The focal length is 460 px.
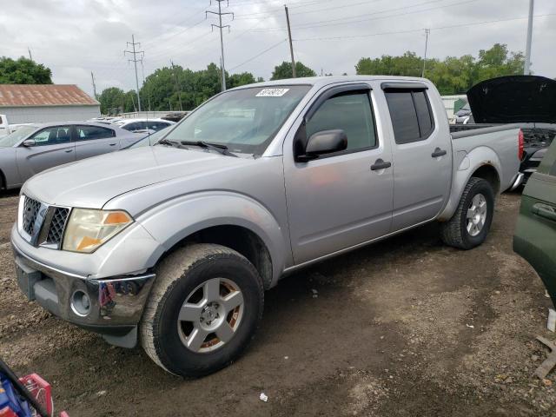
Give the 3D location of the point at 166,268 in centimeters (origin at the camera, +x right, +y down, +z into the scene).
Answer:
(-62, 33, 255)

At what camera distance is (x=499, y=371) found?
2789mm

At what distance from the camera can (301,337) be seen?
10.6ft

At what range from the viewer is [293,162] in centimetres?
314

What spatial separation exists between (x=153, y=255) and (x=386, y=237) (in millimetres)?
2287

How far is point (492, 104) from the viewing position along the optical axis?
7.20 m

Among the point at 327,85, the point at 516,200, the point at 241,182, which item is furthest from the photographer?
the point at 516,200

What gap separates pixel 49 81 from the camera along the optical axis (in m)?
55.7

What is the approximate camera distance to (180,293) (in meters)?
2.49

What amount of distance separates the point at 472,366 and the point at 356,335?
77 cm

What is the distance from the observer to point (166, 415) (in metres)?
2.47

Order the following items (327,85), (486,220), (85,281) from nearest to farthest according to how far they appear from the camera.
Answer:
1. (85,281)
2. (327,85)
3. (486,220)

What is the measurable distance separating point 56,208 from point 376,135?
248cm

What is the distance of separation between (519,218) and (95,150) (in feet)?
29.7

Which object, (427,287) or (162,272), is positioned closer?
(162,272)

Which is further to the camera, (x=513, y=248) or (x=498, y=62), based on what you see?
(x=498, y=62)

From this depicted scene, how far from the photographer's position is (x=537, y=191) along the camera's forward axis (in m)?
2.75

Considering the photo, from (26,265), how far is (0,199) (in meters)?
7.12

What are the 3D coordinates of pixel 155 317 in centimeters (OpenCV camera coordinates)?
(-66, 59, 244)

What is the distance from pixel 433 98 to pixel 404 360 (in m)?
2.74

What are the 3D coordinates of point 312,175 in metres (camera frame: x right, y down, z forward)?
(0.24, -0.23, 3.23)

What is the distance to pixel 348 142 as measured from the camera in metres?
3.60

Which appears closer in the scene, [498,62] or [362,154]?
[362,154]
